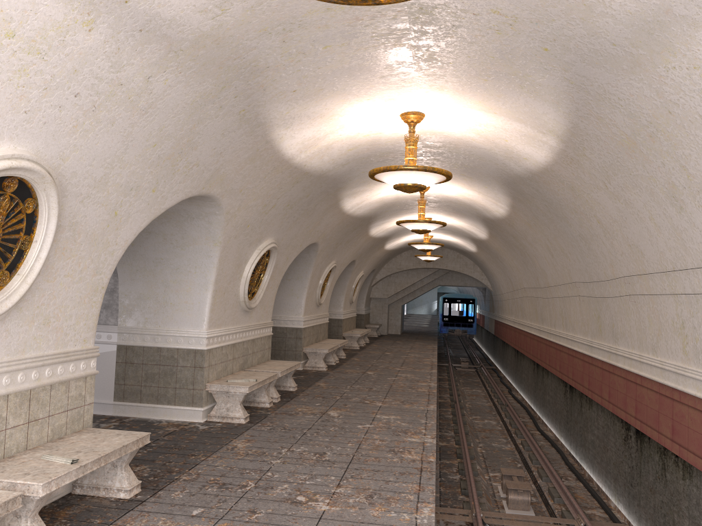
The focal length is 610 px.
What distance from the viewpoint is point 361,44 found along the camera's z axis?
5282 millimetres

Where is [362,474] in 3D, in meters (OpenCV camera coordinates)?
(0.12, 2.13, 6.13)

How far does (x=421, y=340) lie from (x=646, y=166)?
2064 centimetres

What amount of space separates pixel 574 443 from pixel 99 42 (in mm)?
10532

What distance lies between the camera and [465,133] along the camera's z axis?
25.8 feet

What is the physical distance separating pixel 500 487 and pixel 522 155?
17.1ft

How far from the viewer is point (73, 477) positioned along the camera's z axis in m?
4.27

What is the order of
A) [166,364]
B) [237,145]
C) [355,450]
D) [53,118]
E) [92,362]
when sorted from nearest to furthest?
[53,118], [92,362], [237,145], [355,450], [166,364]

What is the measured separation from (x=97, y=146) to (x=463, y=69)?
10.9 ft

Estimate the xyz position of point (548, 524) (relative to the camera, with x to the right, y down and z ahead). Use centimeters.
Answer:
(244, 324, 752)

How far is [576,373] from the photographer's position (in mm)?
10868

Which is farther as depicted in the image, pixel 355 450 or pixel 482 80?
pixel 355 450

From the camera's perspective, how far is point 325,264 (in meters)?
15.1

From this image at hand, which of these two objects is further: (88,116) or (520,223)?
(520,223)

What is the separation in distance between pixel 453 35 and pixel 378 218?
33.2ft

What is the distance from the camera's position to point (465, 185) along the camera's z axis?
1132cm

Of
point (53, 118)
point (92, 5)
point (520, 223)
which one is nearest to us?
point (92, 5)

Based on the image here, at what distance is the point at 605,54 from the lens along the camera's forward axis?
4373 mm

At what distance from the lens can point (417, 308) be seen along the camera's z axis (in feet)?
209

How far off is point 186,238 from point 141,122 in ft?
10.8

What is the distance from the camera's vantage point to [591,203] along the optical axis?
7388 mm

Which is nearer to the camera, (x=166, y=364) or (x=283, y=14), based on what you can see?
(x=283, y=14)

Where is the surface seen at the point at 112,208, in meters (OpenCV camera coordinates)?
(-2.06, -0.47, 5.24)
